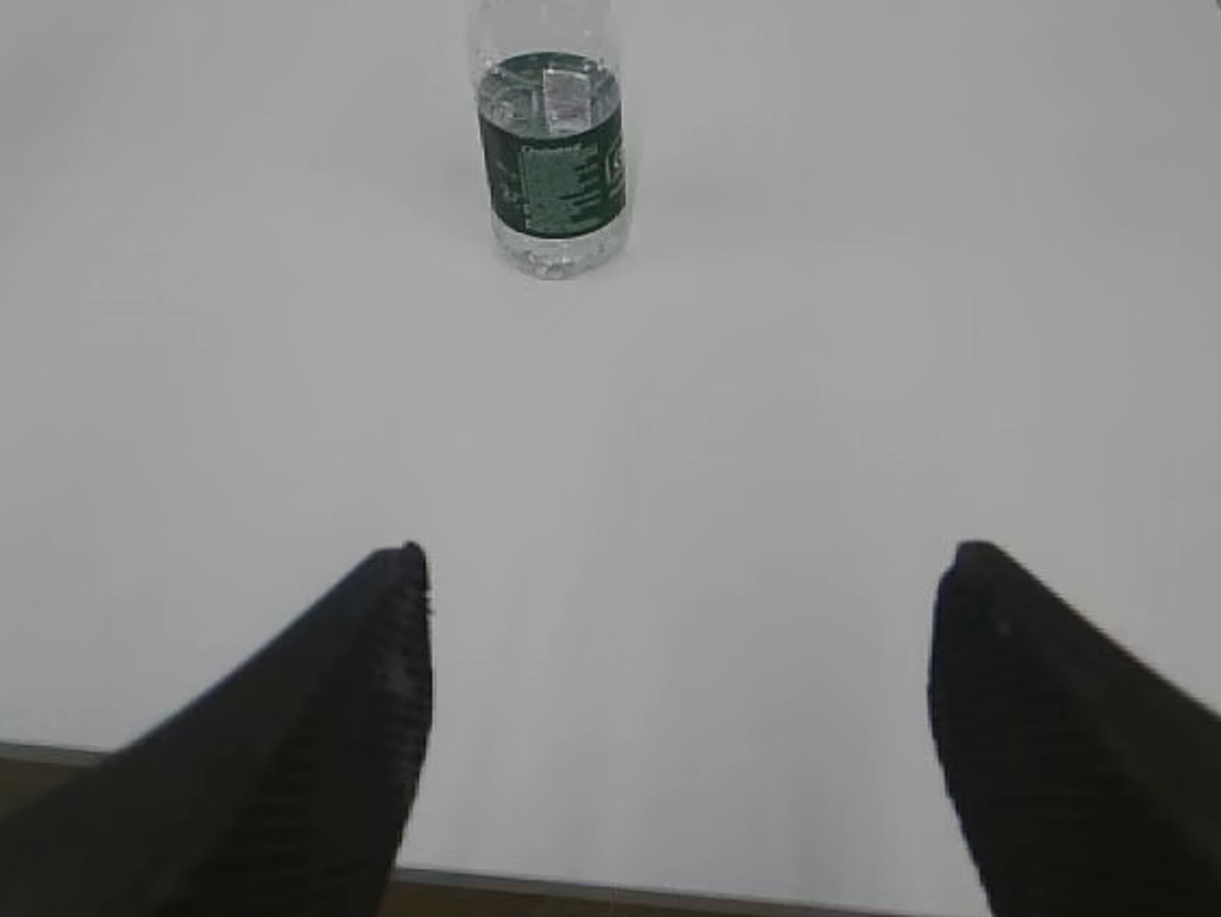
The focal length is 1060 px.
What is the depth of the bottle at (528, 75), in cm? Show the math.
Actual span ≈ 5.6 cm
Edges: (475, 82), (617, 64)
Apparent span = √((617 − 475)² + (82 − 64)²) = 143 px
Depth = focal length × actual span ÷ apparent span = 1060 × 5.6 ÷ 143 = 41.5 cm
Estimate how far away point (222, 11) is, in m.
0.59
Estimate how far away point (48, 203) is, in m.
0.49
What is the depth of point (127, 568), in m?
0.37
